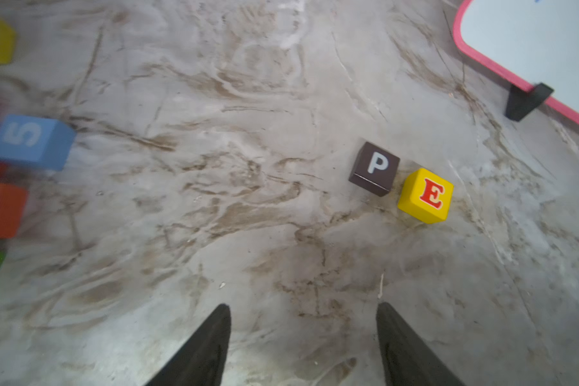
> The whiteboard located at 550,42 stays where it is. Does the yellow block located at 427,190 need to be moved left or right to reach it?
right
> Compared to the yellow block located at 427,190, is the whiteboard located at 550,42 down or up on screen?
up
> Does forward motion of 0.2 metres put the gripper's fingertips on the far side of the point level with the yellow block located at 427,190? (yes/no)
yes
> If the gripper moves 0.2 metres forward, will its fingertips undershoot the whiteboard located at 550,42? (yes/no)
no
